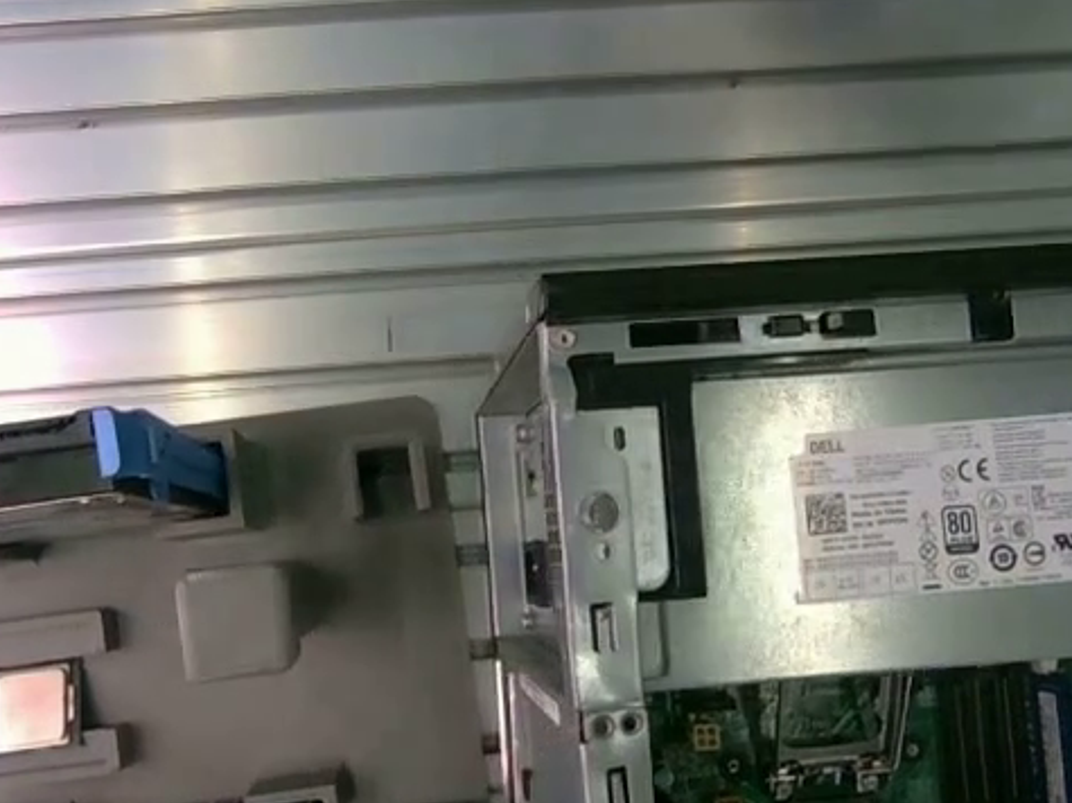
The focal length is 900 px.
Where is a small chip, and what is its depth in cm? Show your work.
Pixel: (34, 700)
Endpoints: (31, 668), (31, 749)
Apparent size = 749 - 668 = 81 px
True size ≈ 3.2 cm
Depth = focal length × true size / apparent size = 900 × 3.2 / 81 = 35.6 cm
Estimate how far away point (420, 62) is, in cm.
38.9
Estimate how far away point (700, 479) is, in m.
0.221
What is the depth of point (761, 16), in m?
0.393
